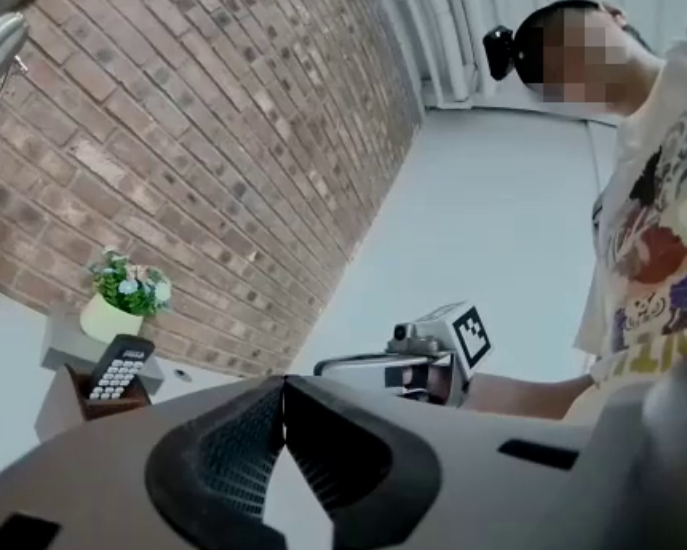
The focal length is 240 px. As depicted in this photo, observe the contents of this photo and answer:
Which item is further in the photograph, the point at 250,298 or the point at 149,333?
the point at 250,298

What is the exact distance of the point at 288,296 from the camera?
908 millimetres

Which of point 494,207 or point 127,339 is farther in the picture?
point 494,207

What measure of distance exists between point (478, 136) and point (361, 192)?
0.937 meters

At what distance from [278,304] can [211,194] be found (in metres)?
0.483

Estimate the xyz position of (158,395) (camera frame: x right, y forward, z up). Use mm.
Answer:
(-374, 387, -269)

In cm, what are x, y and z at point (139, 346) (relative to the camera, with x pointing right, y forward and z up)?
(-20.6, 18.9, -7.9)

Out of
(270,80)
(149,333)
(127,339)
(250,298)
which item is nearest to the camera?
(127,339)

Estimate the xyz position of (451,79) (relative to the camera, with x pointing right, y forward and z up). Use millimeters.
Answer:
(661, 1117, 1060)

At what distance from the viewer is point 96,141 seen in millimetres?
271

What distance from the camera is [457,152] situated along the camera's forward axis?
1350 mm

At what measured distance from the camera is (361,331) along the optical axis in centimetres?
107.5

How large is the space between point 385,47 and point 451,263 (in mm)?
1109

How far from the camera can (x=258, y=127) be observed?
1.881 ft

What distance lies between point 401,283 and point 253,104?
0.917 m

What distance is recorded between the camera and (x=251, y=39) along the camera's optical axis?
452 millimetres

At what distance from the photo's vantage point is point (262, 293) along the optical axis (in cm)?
79.1

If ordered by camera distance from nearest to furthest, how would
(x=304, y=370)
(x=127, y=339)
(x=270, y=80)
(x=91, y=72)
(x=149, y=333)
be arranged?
(x=127, y=339)
(x=91, y=72)
(x=149, y=333)
(x=270, y=80)
(x=304, y=370)

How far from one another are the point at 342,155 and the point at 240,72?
518mm

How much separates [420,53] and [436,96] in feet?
1.115

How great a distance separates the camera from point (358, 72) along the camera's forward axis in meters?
0.848

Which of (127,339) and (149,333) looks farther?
(149,333)

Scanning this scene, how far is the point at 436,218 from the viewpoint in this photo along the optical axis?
1.213m
